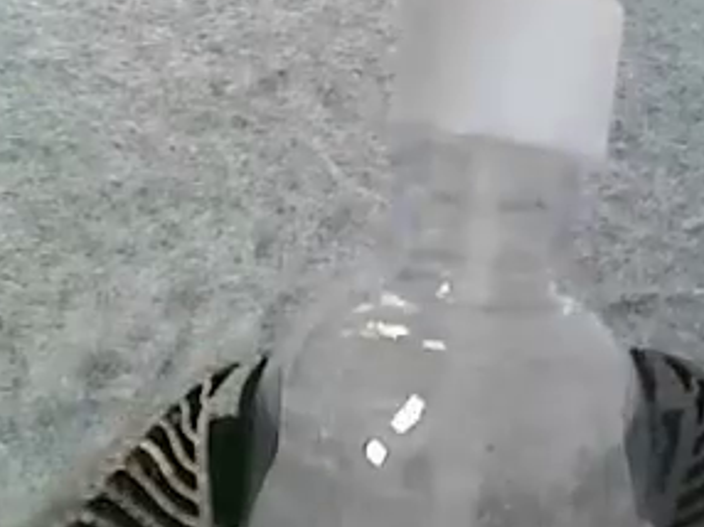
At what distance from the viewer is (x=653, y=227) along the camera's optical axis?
1.082 feet

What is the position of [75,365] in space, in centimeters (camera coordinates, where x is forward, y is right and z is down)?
(26.3, -6.1, 2.2)

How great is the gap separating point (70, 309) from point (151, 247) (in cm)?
2.5

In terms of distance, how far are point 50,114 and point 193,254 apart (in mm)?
63

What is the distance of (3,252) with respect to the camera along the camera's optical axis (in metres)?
0.282

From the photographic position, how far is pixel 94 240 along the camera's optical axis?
285mm

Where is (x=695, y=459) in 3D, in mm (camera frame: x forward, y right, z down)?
(104, 32, 19)

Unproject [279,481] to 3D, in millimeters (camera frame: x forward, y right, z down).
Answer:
(119, -7, 22)

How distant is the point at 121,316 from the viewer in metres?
0.272

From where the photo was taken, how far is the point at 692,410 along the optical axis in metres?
0.111

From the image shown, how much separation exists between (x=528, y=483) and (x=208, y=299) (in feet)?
0.555

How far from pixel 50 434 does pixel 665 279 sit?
171 mm

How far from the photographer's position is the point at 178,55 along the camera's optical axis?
13.01 inches

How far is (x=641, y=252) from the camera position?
32.3cm

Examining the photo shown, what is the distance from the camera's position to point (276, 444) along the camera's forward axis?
11.9 centimetres

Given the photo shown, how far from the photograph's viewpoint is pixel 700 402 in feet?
0.368
